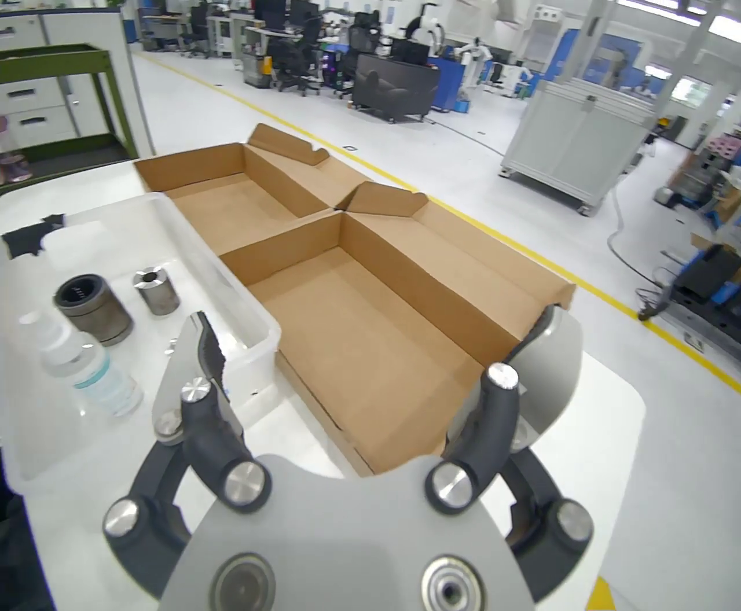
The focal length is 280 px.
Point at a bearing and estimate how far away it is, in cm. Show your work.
Position in the image: (93, 309)
Edges: (68, 280), (124, 338)
Span in the image = √((124 − 68)² + (338 − 280)²) = 81 px
Physical span ≈ 8.6 cm
Depth = focal length × physical span / span in the image = 280 × 8.6 / 81 = 29.7 cm
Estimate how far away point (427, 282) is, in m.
0.383
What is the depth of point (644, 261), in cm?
193.2
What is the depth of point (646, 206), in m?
2.834
